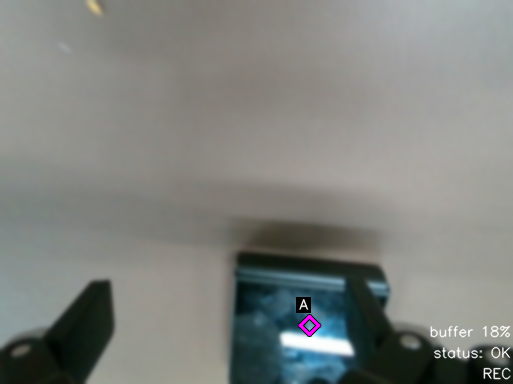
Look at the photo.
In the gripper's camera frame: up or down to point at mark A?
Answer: down
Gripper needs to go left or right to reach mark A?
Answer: right
